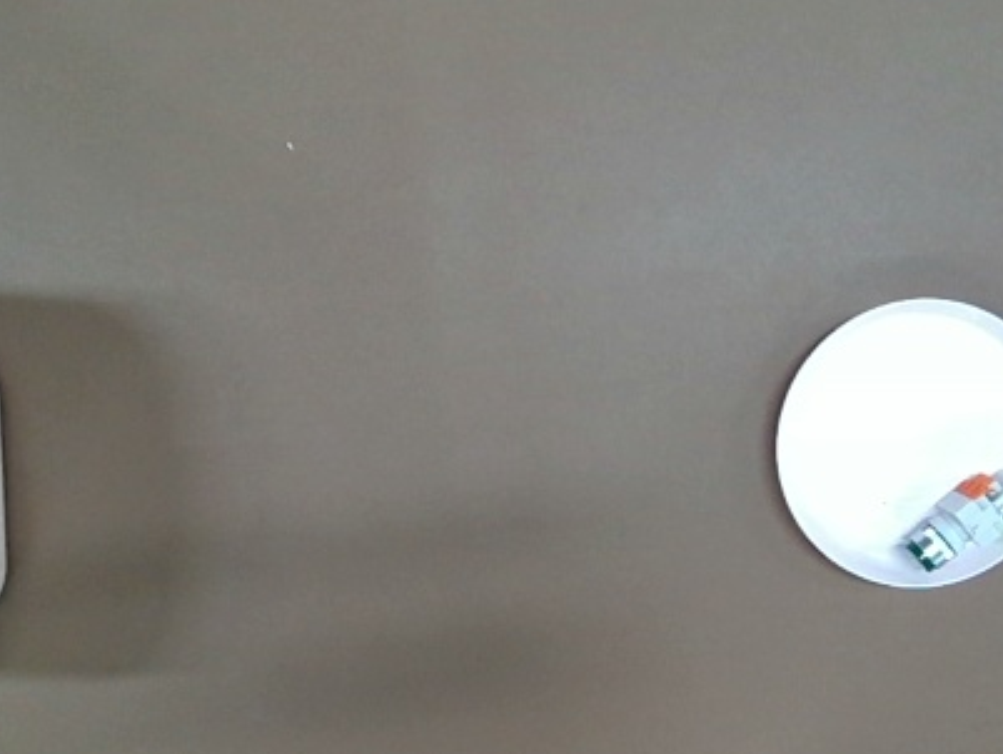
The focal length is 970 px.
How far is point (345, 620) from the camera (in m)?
0.651
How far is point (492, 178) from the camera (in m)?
0.612
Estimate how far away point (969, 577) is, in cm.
63.9
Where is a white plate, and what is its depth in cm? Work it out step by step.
Pixel: (864, 410)
Endpoints: (855, 575), (987, 312)
Span in pixels = √((987 - 855)² + (575 - 312)²) = 294 px
Actual span ≈ 18.6 cm
Depth = focal length · actual span / span in pixels = 970 · 18.6 / 294 = 61.4 cm
